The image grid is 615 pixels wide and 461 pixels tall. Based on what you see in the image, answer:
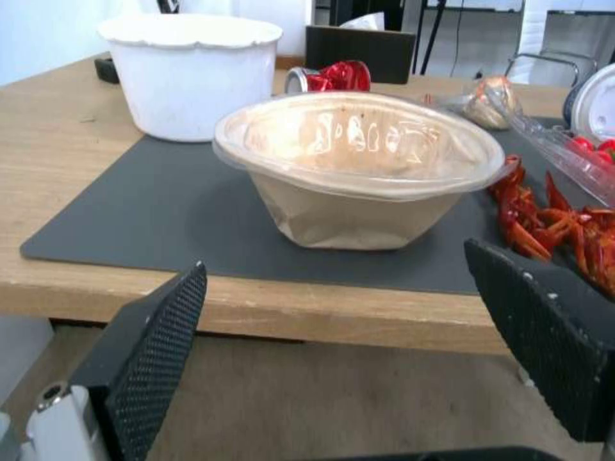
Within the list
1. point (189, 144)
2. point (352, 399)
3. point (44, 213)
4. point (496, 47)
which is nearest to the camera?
point (44, 213)

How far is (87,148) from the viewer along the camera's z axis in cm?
36.8

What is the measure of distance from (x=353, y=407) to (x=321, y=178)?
960 millimetres

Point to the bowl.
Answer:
(359,166)

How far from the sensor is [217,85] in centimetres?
35.5

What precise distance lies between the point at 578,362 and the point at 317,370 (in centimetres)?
108.5

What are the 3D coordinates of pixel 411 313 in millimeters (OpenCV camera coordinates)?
(71, 41, 211)

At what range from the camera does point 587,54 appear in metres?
2.50

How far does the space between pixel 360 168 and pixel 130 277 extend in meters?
0.20

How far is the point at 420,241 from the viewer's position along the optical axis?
0.27 meters

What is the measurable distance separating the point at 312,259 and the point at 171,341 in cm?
16.0

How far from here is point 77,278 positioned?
0.22 meters

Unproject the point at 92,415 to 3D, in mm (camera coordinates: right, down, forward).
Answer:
(-46, 29, 66)

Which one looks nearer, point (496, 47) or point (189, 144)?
point (189, 144)

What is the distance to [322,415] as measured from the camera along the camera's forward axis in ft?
3.26

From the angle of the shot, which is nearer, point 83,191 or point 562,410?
point 562,410

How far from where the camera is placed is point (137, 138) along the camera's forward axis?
0.40 m

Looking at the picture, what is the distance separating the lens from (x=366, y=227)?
22.4 centimetres
